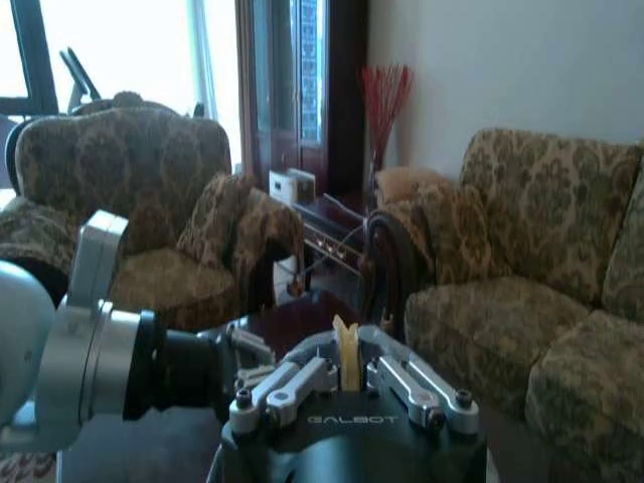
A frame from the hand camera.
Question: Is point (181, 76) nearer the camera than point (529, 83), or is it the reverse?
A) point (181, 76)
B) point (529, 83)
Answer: B)

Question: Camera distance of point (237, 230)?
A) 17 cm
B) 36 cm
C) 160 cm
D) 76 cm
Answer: C)

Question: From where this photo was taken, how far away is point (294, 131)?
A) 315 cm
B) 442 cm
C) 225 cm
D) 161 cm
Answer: A)

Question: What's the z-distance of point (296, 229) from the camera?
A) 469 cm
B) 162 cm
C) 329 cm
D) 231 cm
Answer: B)

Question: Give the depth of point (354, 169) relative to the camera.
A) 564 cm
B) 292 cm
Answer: B)

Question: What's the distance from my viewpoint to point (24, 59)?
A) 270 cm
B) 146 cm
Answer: A)

